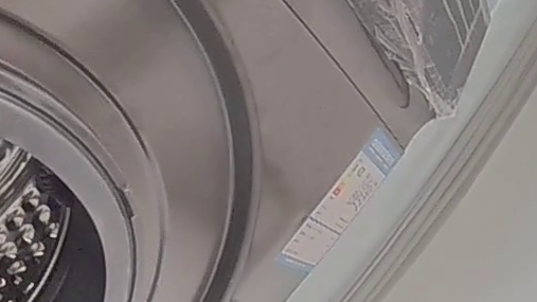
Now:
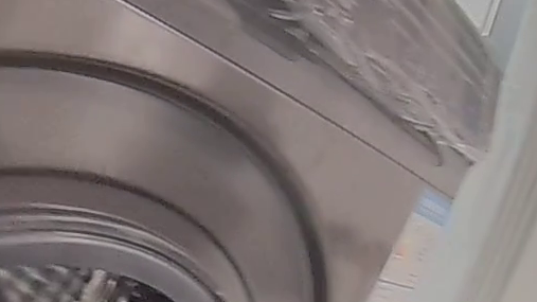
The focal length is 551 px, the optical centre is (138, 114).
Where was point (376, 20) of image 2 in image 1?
out of view
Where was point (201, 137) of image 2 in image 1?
out of view
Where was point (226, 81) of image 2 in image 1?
out of view
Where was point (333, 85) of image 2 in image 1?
out of view
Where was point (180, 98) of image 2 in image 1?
out of view
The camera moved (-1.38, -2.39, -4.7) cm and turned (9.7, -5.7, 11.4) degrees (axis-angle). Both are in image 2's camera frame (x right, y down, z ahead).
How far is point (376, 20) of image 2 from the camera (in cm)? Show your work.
Same point in image 1: out of view, so can't triangulate
Depth ≈ 28.2 cm
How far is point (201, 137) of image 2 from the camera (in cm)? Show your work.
Same point in image 1: out of view, so can't triangulate
Depth ≈ 25.7 cm
